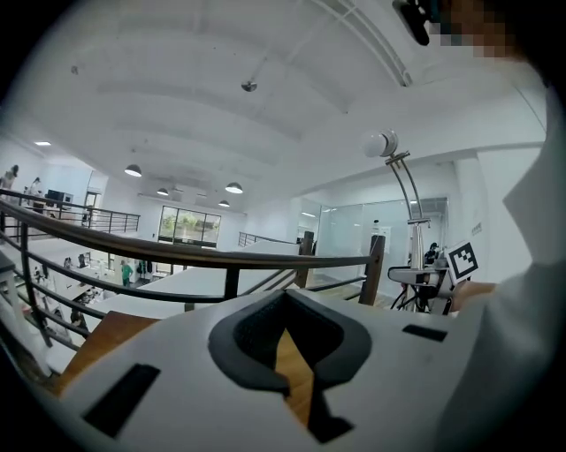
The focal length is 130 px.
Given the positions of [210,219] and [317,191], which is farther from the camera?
[210,219]

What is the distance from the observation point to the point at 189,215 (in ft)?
19.56

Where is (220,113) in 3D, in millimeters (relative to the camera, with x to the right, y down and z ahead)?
(-1425, -2579, 2339)

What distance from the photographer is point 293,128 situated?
109.09 inches

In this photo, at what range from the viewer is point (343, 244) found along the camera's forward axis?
3.95m

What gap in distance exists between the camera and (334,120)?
213.6cm

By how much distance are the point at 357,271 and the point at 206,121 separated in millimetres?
5637

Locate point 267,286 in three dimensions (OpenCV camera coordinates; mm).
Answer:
(-287, 1109, 2308)

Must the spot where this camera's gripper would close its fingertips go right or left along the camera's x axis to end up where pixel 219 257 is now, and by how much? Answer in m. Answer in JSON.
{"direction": "left", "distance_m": 0.284}

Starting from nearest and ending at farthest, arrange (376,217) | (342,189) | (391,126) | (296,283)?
1. (391,126)
2. (296,283)
3. (376,217)
4. (342,189)

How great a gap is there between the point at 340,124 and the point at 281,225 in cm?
296.6

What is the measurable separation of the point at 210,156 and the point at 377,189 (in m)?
5.21

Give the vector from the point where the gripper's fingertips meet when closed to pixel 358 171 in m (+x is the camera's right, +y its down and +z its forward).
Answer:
(1.079, -0.841, 1.590)

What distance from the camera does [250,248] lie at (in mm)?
2182

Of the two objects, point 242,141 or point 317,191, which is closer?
point 317,191

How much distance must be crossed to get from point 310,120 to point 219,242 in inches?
249.24

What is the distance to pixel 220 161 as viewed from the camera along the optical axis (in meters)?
4.18

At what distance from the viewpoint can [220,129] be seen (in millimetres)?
2832

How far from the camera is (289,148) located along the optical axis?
11.453ft

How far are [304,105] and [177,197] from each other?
257.05 inches

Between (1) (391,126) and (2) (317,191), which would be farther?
(2) (317,191)

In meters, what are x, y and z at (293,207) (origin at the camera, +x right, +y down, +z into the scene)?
(0.283, -0.546, 3.767)

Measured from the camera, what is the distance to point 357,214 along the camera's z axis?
143.08 inches

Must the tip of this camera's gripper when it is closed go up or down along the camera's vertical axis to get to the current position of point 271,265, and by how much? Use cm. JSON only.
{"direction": "down", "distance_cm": 15.0}

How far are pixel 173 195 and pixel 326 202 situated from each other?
6871 millimetres

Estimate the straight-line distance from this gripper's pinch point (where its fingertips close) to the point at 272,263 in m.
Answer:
0.58

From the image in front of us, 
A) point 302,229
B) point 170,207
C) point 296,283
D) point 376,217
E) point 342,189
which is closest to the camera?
point 296,283
